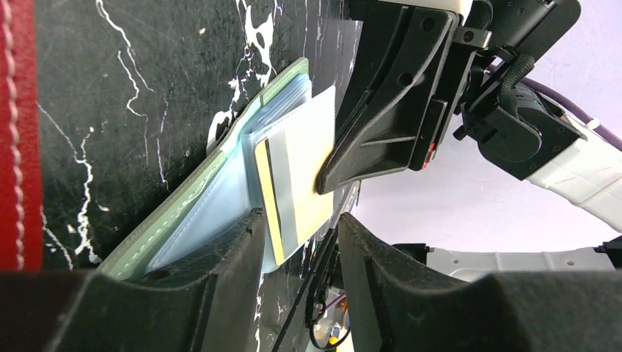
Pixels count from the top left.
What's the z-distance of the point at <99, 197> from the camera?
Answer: About 7.4 cm from the camera.
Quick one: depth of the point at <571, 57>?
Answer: Close to 51.8 cm.
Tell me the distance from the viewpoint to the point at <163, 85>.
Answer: Depth: 8.7 cm.
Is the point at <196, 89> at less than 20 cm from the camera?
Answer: Yes.
